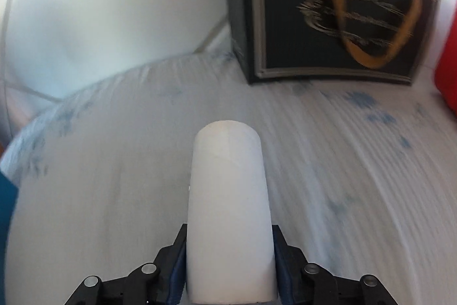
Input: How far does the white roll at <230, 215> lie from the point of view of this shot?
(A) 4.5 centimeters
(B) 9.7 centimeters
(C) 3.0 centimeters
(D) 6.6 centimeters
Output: B
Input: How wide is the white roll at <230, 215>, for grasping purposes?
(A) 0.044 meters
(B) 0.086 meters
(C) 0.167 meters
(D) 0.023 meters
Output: A
